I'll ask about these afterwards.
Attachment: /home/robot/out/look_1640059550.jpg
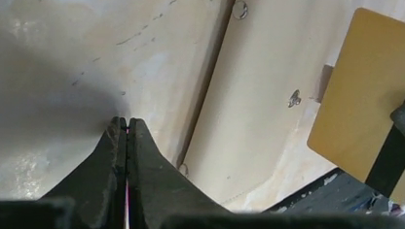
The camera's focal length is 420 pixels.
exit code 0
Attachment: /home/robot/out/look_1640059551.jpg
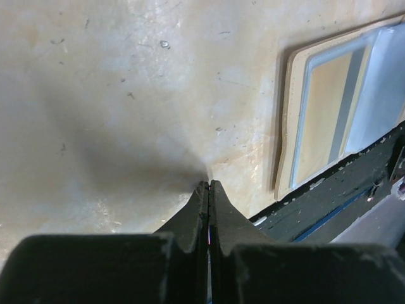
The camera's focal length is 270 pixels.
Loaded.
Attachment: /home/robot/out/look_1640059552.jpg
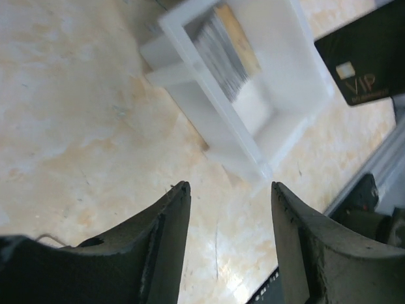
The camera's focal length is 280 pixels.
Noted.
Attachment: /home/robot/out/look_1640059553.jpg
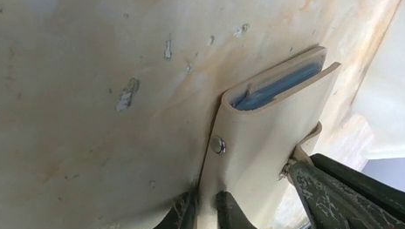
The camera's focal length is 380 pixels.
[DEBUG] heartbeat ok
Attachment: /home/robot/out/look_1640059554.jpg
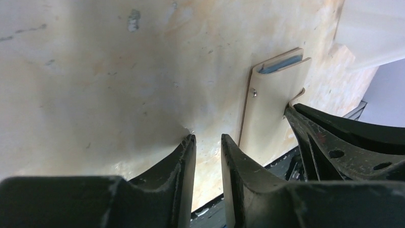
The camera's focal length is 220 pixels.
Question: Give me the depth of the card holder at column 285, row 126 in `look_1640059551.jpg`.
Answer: 15.9 cm

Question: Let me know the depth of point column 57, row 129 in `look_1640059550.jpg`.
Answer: 13.1 cm

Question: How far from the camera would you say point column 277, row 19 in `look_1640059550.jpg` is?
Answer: 16.2 cm

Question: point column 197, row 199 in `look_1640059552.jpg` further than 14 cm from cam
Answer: yep

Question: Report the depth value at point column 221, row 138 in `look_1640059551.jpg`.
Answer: 14.2 cm

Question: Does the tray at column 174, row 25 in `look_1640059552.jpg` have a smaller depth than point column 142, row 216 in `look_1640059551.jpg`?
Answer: nope

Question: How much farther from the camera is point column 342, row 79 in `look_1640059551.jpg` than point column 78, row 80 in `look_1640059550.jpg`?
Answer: 4.0 cm

